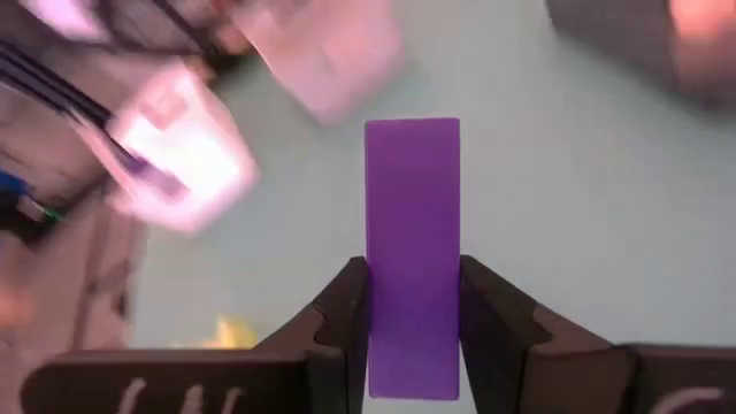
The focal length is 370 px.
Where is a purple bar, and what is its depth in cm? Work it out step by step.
Pixel: (412, 145)
Edge pixels: (368, 259), (459, 259)
Span in the image = 459 - 368 = 91 px
Physical span: about 2.3 cm
Depth = focal length * physical span / span in the image = 370 * 2.3 / 91 = 9.4 cm
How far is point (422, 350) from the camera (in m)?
0.094
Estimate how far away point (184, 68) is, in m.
0.465
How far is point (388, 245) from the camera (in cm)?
9.6
